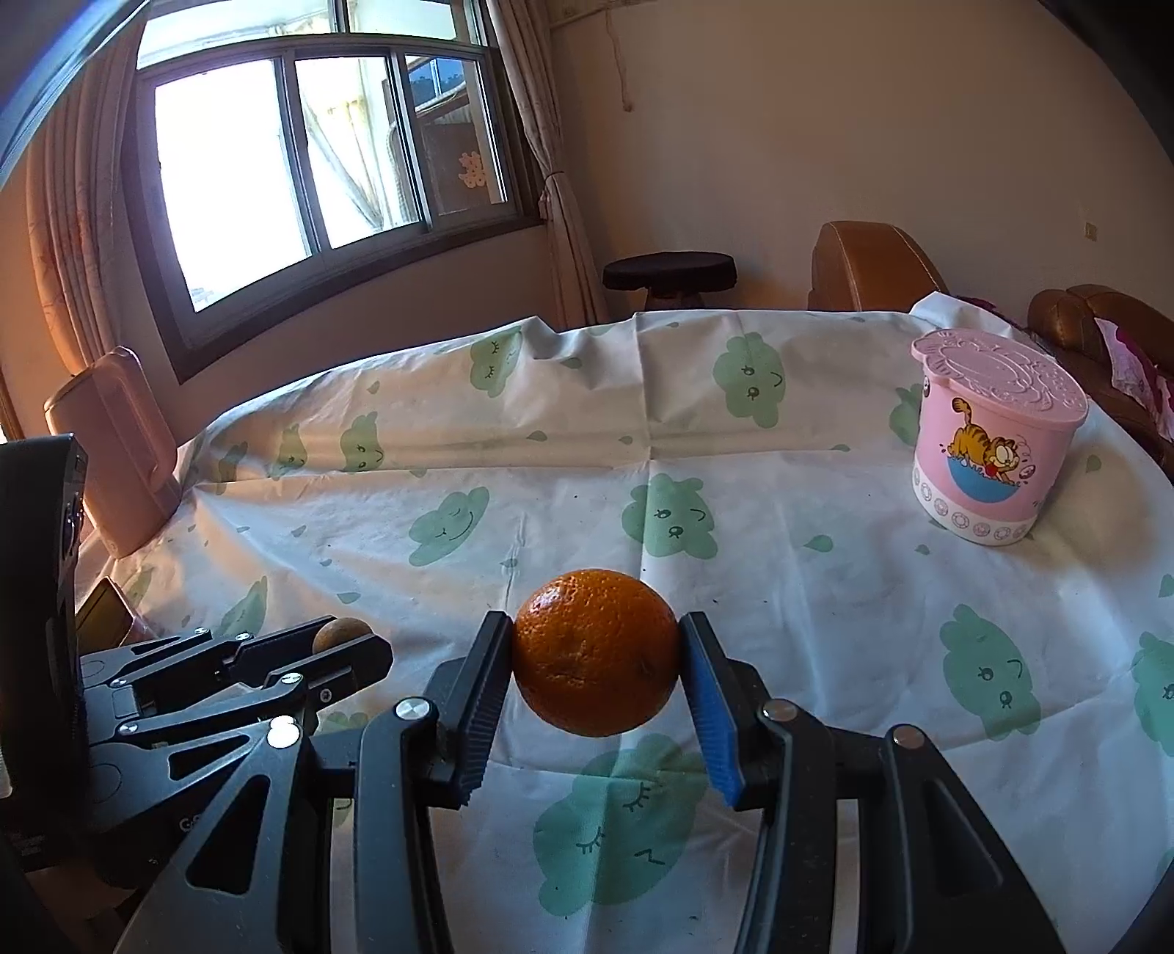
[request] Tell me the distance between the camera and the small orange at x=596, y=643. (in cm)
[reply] It's 10.2 cm away.
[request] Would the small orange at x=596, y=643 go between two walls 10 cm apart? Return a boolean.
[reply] True
